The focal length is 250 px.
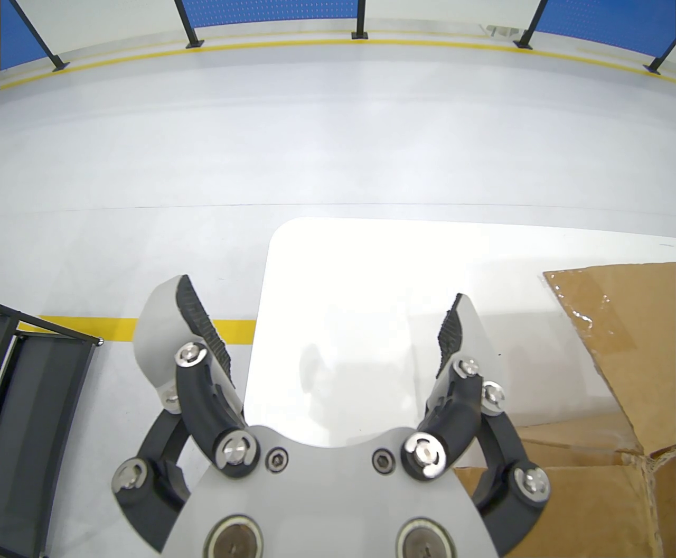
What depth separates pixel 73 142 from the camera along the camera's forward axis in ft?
4.984

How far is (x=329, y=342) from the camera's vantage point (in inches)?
11.65

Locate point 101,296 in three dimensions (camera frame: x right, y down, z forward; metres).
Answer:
(-0.988, 0.056, 1.060)

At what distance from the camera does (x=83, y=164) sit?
1.427 meters

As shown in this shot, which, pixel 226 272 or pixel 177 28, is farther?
pixel 177 28

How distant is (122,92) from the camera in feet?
5.761

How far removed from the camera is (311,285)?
327 mm

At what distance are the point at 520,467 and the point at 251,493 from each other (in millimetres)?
75

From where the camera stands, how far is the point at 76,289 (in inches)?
42.36

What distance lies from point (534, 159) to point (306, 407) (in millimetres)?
1847

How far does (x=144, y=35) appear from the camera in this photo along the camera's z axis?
1.974 m

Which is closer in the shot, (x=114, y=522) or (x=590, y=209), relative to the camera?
(x=114, y=522)

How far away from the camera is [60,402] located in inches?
33.01

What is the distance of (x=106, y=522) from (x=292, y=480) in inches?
47.51

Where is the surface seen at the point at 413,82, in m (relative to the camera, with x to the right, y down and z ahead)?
(0.593, -1.402, 1.702)

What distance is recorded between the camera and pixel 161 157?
4.680 ft

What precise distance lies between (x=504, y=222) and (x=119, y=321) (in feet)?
5.863

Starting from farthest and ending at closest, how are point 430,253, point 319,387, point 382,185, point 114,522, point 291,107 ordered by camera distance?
point 291,107 > point 382,185 > point 114,522 > point 430,253 > point 319,387

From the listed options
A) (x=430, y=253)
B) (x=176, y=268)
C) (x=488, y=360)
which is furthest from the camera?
(x=176, y=268)

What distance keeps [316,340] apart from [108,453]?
1.035 m

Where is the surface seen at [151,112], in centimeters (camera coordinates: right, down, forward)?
(-119.0, -115.4, 162.2)

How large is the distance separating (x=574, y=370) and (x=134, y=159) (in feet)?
6.604

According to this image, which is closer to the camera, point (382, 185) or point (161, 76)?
point (382, 185)
